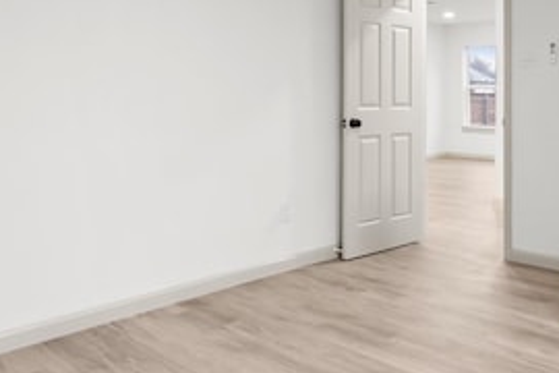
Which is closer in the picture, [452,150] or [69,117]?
[69,117]

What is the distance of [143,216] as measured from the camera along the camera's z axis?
147 inches

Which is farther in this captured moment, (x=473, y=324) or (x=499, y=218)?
(x=499, y=218)

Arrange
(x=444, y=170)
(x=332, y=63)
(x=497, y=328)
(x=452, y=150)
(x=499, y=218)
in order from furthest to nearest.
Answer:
(x=452, y=150)
(x=444, y=170)
(x=499, y=218)
(x=332, y=63)
(x=497, y=328)

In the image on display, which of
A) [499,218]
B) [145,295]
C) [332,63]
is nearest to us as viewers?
[145,295]

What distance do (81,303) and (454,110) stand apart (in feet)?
29.9

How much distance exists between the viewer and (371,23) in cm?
453

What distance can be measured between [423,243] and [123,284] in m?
2.37

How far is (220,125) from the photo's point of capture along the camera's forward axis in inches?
158

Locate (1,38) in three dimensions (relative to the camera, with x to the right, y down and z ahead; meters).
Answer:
(-1.26, -0.71, 3.16)

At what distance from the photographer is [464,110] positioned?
11.2 m

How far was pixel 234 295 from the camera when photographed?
398cm

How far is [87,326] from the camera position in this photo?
3.58m

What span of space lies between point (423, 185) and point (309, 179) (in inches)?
43.7

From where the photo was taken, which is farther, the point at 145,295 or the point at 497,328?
the point at 145,295

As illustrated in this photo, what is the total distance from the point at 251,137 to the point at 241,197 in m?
0.39

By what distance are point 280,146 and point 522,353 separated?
2.13 meters

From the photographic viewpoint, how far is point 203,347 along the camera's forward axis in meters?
3.21

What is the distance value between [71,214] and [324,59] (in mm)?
1960

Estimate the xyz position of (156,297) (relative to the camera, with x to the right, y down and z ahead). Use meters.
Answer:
(-0.64, 0.60, 3.82)

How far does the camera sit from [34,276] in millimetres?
3413

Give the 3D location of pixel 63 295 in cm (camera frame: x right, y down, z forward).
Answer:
(-103, 52, 351)

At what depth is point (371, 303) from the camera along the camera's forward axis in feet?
12.0
